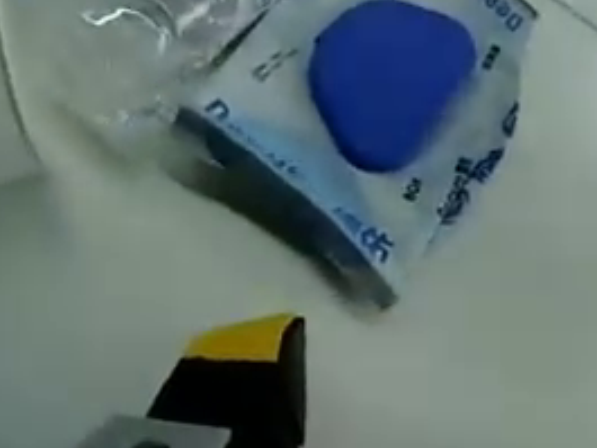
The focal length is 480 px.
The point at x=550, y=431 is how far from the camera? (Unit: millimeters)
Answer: 174 millimeters
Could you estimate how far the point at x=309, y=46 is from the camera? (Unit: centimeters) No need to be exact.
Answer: 21 centimeters
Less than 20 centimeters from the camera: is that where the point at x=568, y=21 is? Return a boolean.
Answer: false
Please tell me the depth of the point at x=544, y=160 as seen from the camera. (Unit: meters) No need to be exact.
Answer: 0.24 meters
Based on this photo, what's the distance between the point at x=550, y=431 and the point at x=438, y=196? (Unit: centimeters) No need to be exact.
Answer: 12 centimeters
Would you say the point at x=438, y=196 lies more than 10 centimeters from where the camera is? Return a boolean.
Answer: true
